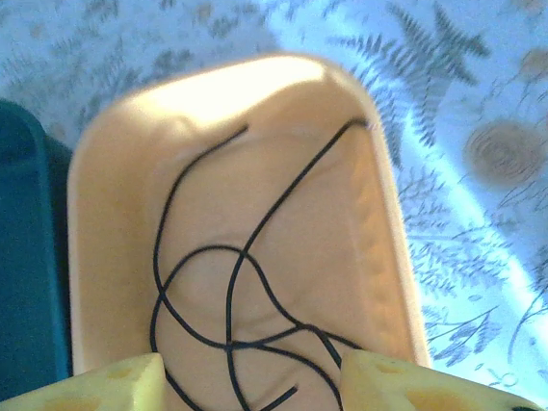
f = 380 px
For the fingers to line up with the teal bin located at column 2, row 170, the hand should shift 191 millimeters left.
